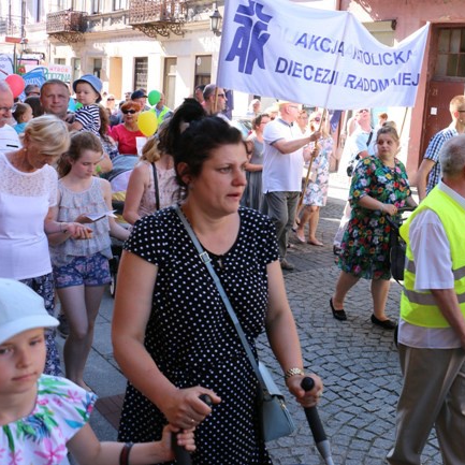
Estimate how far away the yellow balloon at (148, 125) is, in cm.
729.3
